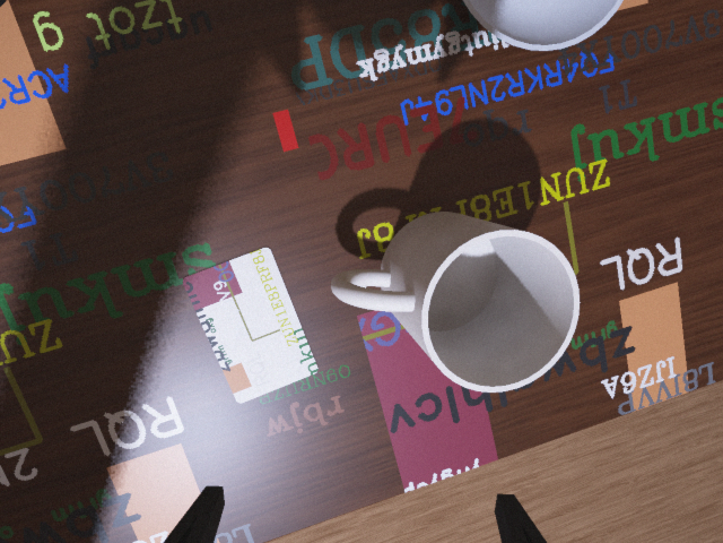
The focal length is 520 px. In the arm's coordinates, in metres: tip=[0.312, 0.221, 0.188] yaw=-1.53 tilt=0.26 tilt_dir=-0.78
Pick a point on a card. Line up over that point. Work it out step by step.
Card: pixel (251, 324)
Going straight down, the gripper lands at: (302, 297)
Gap right in the image ≈ -0.031 m
Gap up in the image ≈ -0.016 m
Image right, in the arm's axes = (cos(yaw), sin(yaw)) = (cos(-1.53), sin(-1.53)) = (0.041, -0.999)
Image up, in the arm's axes = (-sin(yaw), cos(yaw)) = (0.999, 0.041)
Move = gap right × image right + gap up × image up = -0.031 × (0.041, -0.999) + (-0.016) × (0.999, 0.041) = (-0.017, 0.030) m
Target = tip + move = (0.312, 0.221) + (-0.017, 0.030) = (0.295, 0.251) m
Length of the move = √((-0.017)² + 0.030²) = 0.034 m
Already lined up (within 0.02 m)? 0.034 ≥ 0.02, so no
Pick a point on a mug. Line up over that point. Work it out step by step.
Mug: pixel (476, 301)
Going straight down, the gripper lands at: (302, 297)
Gap right in the image ≈ 0.111 m
Gap up in the image ≈ -0.005 m
Image right, in the arm's axes = (cos(yaw), sin(yaw)) = (cos(-1.53), sin(-1.53)) = (0.041, -0.999)
Image up, in the arm's axes = (-sin(yaw), cos(yaw)) = (0.999, 0.041)
Move = gap right × image right + gap up × image up = 0.111 × (0.041, -0.999) + (-0.005) × (0.999, 0.041) = (0.000, -0.111) m
Target = tip + move = (0.312, 0.221) + (0.000, -0.111) = (0.312, 0.110) m
Length of the move = √(0.000² + (-0.111)²) = 0.111 m
Already lined up (within 0.02 m)? 0.111 ≥ 0.02, so no
